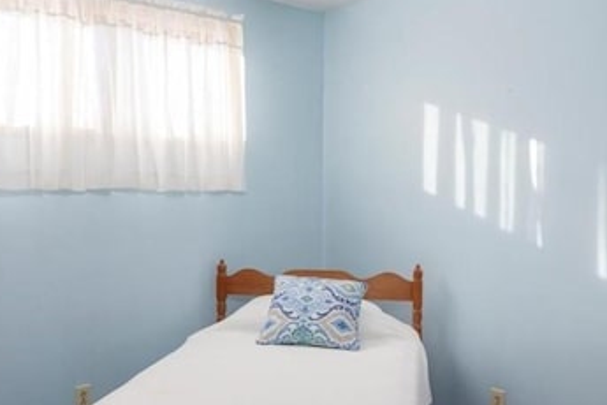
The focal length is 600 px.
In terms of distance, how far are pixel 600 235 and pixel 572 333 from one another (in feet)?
1.51

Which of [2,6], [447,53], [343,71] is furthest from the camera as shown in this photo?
[343,71]

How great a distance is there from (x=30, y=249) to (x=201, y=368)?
3.51 feet

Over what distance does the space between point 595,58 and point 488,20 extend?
60 cm

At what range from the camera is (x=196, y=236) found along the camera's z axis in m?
3.36

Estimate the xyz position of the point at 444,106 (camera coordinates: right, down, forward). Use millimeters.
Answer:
(748, -511, 3239)

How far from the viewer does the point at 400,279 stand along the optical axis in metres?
3.23

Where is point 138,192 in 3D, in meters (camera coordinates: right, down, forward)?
(-0.87, -0.05, 3.12)

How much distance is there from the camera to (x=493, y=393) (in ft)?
9.89

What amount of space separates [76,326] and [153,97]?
4.04 ft

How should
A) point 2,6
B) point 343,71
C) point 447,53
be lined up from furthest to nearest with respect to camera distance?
point 343,71 → point 447,53 → point 2,6

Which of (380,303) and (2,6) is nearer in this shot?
(2,6)

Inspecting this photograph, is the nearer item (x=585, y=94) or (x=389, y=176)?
(x=585, y=94)

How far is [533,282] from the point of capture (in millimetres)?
2864

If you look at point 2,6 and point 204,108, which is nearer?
point 2,6

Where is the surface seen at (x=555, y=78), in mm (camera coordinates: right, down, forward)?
(1146, -565, 2788)

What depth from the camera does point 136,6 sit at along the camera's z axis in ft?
10.1

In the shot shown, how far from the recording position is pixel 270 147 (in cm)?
368

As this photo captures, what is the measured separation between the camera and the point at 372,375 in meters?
2.29

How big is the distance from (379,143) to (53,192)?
6.01 feet

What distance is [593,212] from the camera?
2.66m

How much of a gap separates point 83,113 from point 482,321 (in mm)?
2242

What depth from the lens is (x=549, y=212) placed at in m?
2.81
